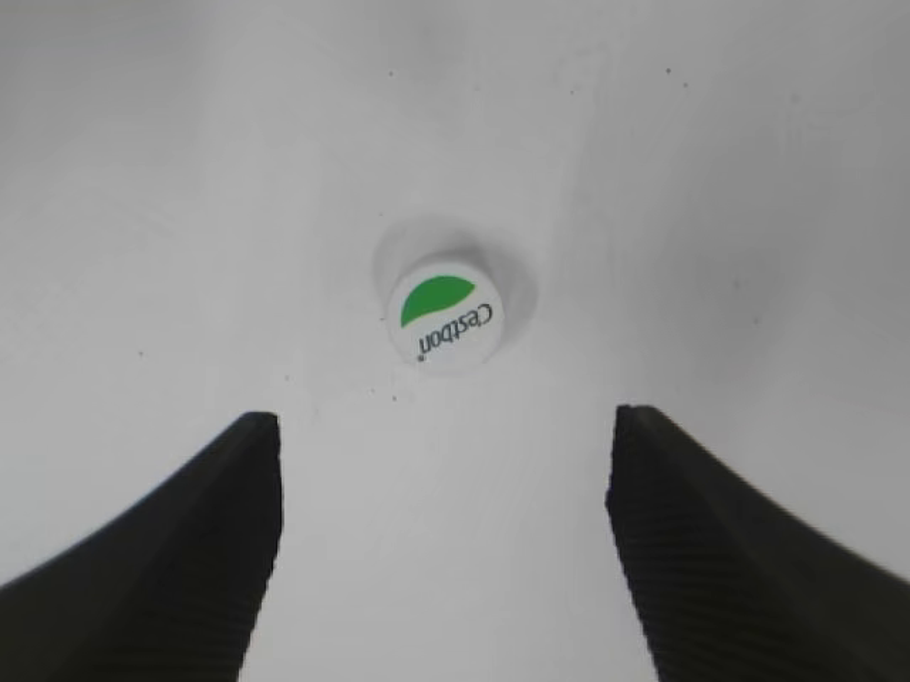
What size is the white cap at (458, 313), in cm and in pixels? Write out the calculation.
Real size ≈ 2.9 cm
Edges: (390, 333), (501, 302)
Apparent size = √((501 − 390)² + (333 − 302)²) = 115 px
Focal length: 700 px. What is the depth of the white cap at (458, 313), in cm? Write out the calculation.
Distance from the camera = focal length × real size ÷ apparent size = 700 × 2.9 ÷ 115 = 17.7 cm
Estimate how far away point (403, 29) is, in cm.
16.8
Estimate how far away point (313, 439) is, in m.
0.19
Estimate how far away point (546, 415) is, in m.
0.19
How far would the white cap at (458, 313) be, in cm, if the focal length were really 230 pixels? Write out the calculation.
Distance from the camera = focal length × real size ÷ apparent size = 230 × 2.9 ÷ 115 = 5.8 cm
